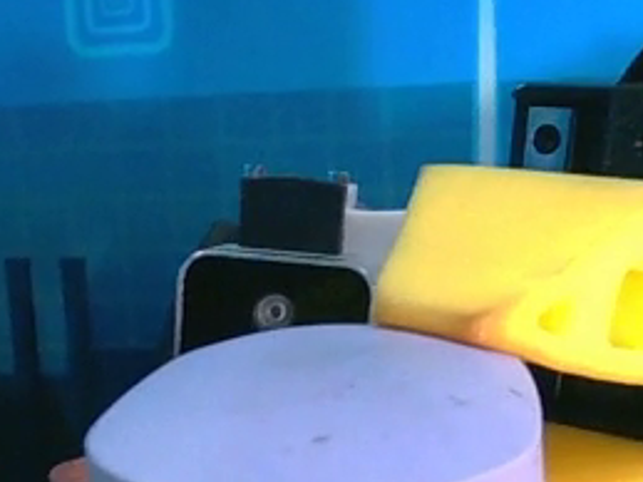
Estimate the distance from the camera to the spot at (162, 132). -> Its depth is about 67.0 centimetres.
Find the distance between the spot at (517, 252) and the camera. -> Depth: 11.1 centimetres.
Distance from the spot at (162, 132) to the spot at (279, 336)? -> Roughly 58.0 centimetres in a straight line.
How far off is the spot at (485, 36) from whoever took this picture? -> Maybe 61.9 centimetres.
